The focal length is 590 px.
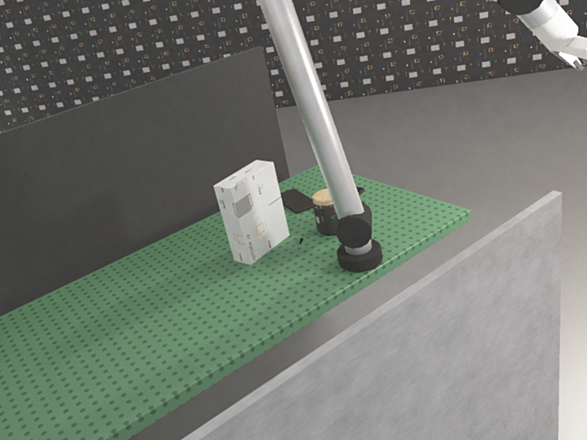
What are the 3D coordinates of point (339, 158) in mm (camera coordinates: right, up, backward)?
(93, 127, -1204)

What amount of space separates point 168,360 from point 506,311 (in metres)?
0.70

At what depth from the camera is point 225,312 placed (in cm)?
126.2

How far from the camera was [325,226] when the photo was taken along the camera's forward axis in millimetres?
1454

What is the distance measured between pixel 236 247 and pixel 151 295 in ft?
0.74

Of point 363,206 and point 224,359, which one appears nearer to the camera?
point 224,359

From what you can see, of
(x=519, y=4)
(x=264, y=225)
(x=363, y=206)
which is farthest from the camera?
(x=264, y=225)

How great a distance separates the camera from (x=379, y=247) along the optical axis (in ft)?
4.30

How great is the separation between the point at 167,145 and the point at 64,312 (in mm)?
624

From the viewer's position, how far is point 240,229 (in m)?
1.38

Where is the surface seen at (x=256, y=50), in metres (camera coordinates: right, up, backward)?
(-0.120, 0.547, -1.899)

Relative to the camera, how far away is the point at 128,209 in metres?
1.78

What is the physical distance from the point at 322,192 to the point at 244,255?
0.817 ft

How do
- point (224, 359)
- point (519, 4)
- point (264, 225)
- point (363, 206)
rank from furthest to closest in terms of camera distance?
point (264, 225), point (363, 206), point (224, 359), point (519, 4)

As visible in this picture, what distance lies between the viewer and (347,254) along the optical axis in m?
1.31

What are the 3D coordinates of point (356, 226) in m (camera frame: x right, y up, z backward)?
(0.135, -0.015, -1.252)

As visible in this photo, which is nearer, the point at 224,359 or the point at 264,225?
the point at 224,359

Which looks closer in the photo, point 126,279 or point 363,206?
point 363,206

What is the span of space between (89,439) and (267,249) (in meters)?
0.61

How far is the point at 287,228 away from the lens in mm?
1502

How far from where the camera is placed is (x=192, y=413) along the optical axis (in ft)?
6.45

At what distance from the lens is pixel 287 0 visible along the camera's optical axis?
3.525 feet

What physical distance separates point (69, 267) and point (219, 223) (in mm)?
468
